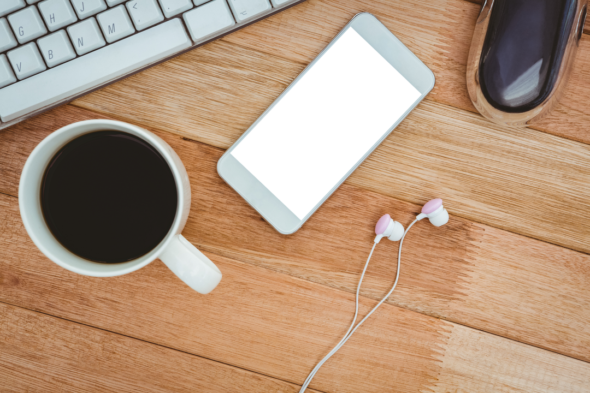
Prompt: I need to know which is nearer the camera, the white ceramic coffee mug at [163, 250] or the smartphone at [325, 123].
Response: white ceramic coffee mug

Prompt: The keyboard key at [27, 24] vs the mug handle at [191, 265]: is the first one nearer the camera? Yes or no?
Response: no

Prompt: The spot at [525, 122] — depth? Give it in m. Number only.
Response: 0.297

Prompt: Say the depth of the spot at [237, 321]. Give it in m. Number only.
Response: 0.308

